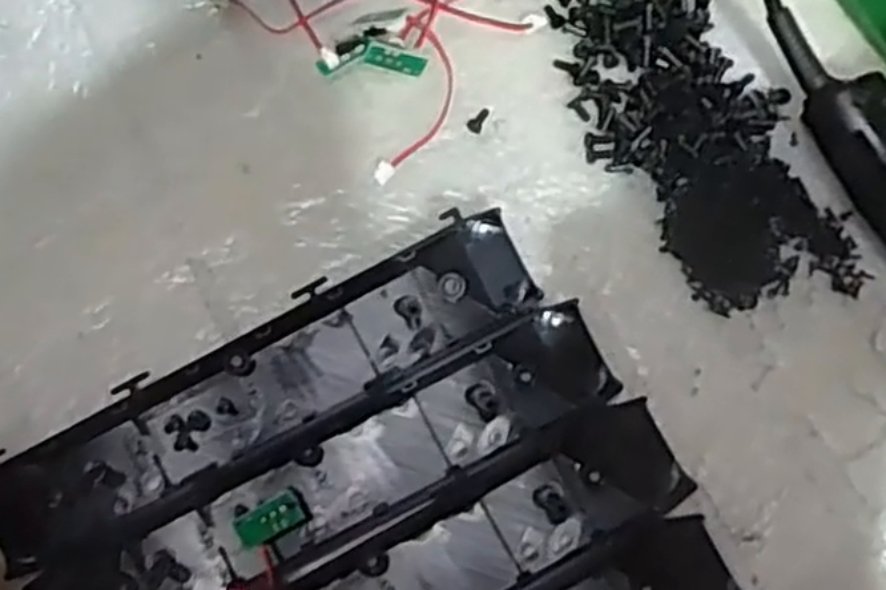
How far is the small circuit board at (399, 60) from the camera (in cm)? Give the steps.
Endpoints: (365, 51), (425, 68)
Real span ≈ 3.1 cm
Span in the image = √((425 - 365)² + (68 - 51)²) = 62 px
Focal length ≈ 930 px
Depth = focal length × real span / span in the image = 930 × 3.1 / 62 = 46.5 cm
